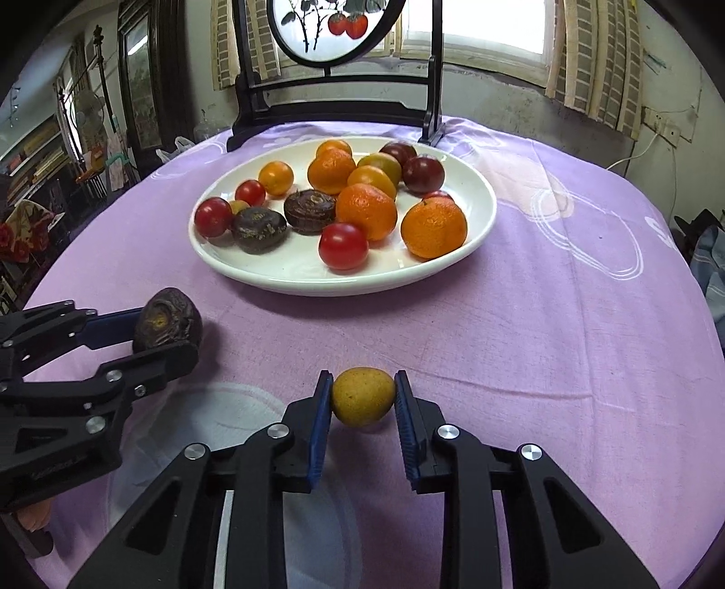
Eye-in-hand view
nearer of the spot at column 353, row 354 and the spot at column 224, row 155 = spot at column 353, row 354
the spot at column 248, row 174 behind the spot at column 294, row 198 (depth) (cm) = 6.0
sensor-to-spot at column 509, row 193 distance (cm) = 25.1
